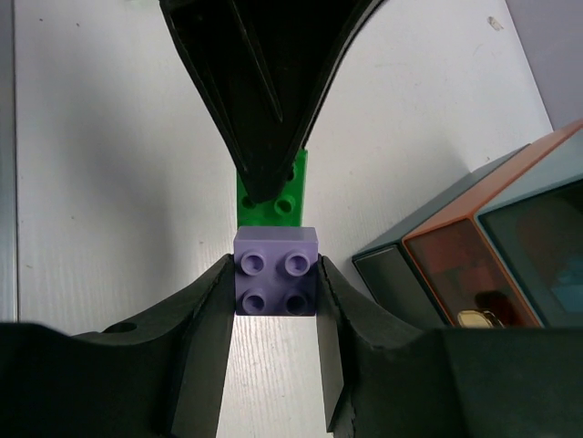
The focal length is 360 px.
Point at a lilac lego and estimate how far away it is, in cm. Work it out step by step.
Pixel: (276, 270)
Edges: (276, 226), (276, 315)
Size in the image = 315 − 226 = 89 px
Physical size ≈ 3.4 cm
Depth = focal length × physical size ÷ size in the image = 360 × 3.4 ÷ 89 = 13.8 cm
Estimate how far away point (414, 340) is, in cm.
4.0
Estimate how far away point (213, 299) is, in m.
0.099
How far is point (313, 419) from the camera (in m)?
0.308
